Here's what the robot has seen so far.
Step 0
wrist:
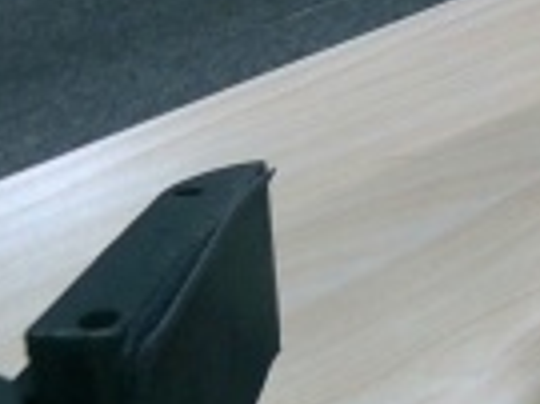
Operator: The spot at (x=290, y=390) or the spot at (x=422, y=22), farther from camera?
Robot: the spot at (x=422, y=22)
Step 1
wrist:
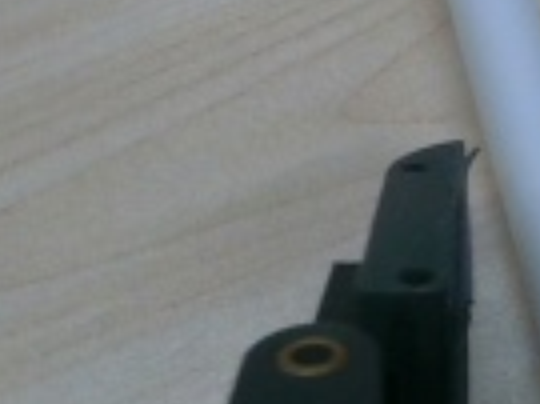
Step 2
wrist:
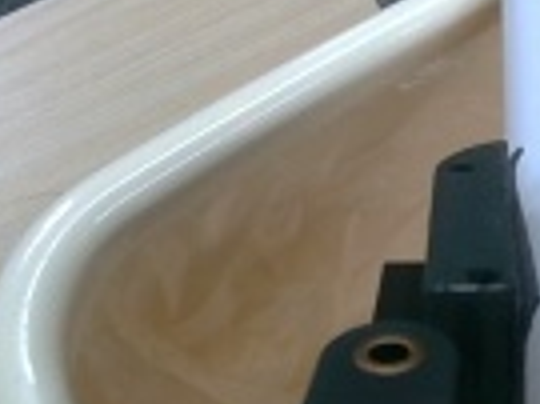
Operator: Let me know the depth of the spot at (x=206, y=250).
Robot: 0.136 meters
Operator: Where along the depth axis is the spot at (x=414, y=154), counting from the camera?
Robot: 0.160 meters
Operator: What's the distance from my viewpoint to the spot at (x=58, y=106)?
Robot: 0.324 meters
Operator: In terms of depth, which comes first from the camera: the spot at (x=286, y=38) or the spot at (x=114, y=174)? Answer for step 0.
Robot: the spot at (x=114, y=174)
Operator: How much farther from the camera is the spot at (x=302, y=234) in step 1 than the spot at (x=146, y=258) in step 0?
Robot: 0.035 meters
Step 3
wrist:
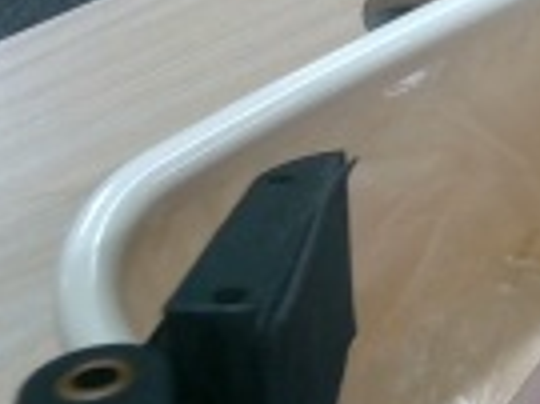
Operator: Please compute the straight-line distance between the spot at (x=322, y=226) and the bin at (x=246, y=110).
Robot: 0.067 meters
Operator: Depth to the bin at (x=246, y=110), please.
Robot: 0.154 meters
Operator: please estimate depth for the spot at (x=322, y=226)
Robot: 0.090 meters
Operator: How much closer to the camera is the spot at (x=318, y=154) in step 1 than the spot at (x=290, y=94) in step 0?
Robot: 0.290 meters
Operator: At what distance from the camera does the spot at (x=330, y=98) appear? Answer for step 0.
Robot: 0.408 meters
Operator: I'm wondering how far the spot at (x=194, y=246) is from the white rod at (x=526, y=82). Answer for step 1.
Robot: 0.049 meters
